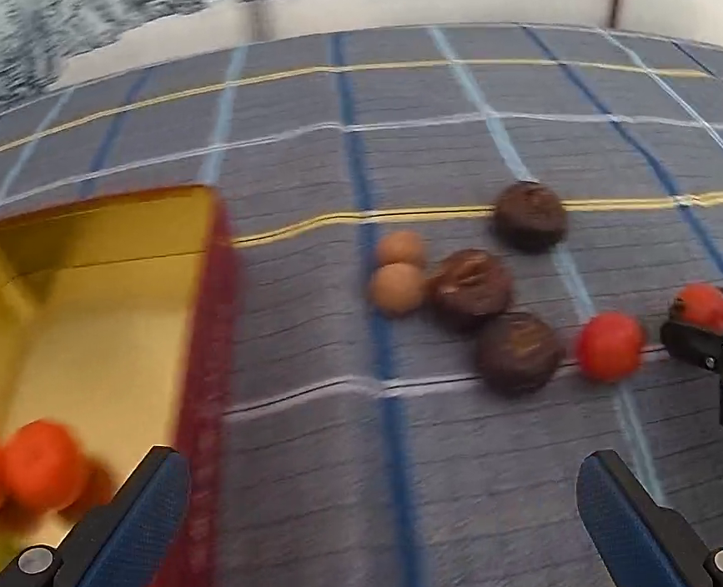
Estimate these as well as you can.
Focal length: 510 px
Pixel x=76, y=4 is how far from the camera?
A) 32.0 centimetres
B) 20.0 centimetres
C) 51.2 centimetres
C)
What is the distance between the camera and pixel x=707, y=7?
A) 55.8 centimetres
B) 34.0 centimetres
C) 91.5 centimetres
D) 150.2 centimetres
A)
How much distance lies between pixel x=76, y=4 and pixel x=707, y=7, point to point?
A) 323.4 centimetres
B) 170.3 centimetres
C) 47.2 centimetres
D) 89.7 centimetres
D)
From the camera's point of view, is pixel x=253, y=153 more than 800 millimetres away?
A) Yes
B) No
B)
